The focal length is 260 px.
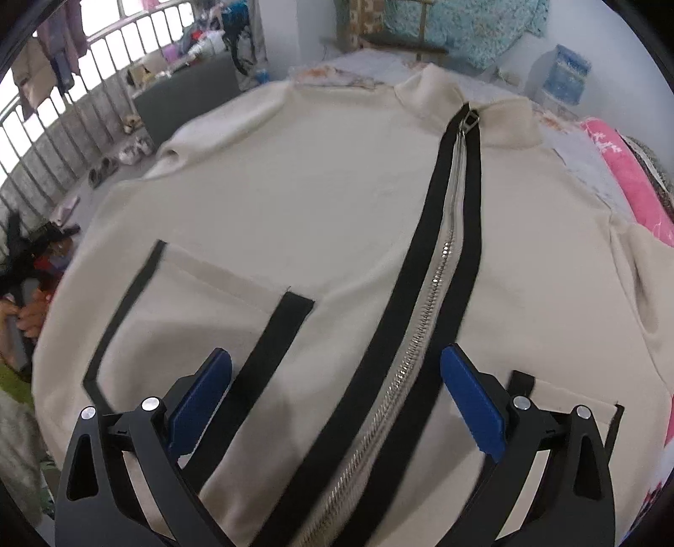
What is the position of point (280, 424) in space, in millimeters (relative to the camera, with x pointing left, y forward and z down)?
(23, 97, 63)

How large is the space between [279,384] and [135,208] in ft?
0.57

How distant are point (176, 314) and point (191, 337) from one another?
0.060ft

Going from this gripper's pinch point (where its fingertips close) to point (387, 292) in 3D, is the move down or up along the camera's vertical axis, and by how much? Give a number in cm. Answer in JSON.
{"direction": "up", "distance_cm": 3.0}

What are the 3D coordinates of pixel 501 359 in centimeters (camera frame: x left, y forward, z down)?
(-8.6, 10.9, 4.1)

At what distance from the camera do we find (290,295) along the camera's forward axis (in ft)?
0.43

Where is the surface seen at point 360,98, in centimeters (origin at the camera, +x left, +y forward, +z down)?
(-3.0, 23.1, -19.5)

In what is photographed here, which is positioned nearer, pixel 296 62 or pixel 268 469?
pixel 268 469

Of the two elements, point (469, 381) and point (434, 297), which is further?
point (434, 297)

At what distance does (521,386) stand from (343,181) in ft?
0.54

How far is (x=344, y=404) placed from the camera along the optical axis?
104 millimetres

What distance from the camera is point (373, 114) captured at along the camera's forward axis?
0.22 meters

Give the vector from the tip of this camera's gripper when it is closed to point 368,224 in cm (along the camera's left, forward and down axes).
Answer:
(-1.9, 1.8, -6.8)

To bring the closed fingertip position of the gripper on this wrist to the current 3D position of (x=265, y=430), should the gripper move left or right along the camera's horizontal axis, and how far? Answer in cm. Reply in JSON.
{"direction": "left", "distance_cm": 3.1}

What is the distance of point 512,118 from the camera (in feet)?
0.59

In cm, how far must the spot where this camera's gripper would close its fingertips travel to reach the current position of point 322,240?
6.0

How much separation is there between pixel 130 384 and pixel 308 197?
158mm

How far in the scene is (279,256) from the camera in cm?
13.9

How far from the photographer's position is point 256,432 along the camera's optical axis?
9.6cm

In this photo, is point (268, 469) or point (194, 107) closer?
point (268, 469)

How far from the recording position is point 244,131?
0.19 meters

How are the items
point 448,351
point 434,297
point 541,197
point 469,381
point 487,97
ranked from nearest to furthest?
point 469,381 → point 448,351 → point 434,297 → point 541,197 → point 487,97

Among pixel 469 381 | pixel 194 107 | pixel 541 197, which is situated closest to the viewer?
pixel 469 381

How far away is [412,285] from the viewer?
5.09 inches

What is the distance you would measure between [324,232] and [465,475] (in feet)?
0.49

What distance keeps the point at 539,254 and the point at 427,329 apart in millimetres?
100

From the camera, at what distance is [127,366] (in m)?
0.11
